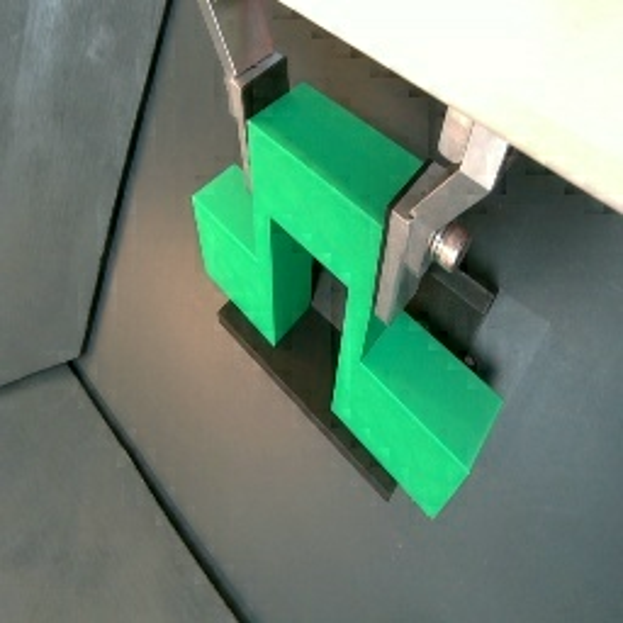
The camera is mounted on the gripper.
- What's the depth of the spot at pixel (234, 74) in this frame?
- 13.2 cm.
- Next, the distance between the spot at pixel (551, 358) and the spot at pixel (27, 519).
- 37.0 cm.
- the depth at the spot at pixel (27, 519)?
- 29.6 cm.
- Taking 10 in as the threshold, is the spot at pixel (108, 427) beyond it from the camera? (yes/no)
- Yes.
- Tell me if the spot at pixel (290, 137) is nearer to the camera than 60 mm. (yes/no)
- No.
